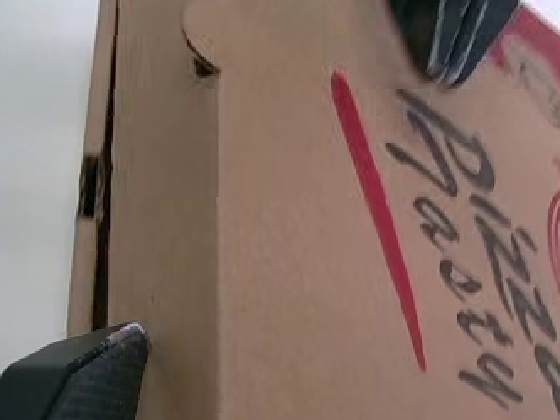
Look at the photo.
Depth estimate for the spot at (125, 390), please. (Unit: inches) About 3.4 inches.
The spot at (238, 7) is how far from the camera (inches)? About 4.8 inches.
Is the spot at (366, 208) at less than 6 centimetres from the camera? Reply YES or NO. NO.
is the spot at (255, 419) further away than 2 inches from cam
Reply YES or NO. YES.
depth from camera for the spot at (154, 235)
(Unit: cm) About 10.6 centimetres.
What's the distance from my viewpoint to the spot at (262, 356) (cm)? About 8.9 centimetres.
